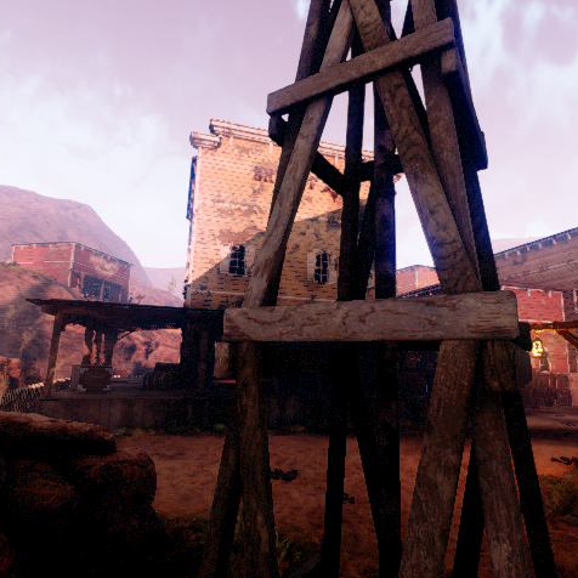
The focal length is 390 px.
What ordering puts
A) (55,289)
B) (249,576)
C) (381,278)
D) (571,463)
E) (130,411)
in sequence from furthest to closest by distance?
(55,289) > (130,411) > (571,463) > (381,278) > (249,576)

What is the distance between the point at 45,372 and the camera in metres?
23.6

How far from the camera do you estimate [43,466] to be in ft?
11.0

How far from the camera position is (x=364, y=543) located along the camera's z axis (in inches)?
186

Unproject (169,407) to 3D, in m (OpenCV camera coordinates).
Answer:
(-3.65, 3.64, 12.05)

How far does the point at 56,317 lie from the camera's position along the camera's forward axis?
38.4ft

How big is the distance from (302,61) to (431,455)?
7.99 ft

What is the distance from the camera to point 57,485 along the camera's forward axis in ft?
10.9

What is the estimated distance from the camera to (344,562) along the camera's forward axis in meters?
4.26

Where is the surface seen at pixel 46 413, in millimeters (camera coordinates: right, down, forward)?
(-6780, 3497, 11133)

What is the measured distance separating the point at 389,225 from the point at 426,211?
0.71 m

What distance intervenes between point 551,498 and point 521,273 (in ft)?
87.7

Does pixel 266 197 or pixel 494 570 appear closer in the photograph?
pixel 494 570

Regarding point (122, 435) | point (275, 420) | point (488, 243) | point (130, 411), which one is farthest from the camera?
point (275, 420)

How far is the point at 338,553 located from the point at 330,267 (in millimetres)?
15899

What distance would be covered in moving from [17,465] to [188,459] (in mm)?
5789

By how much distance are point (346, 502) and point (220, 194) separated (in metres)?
14.4

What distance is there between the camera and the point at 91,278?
151 feet

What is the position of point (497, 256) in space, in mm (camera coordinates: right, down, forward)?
(17133, -2638, 31334)

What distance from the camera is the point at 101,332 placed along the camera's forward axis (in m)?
18.1

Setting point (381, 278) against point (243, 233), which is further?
point (243, 233)

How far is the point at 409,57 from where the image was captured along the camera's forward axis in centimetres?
194
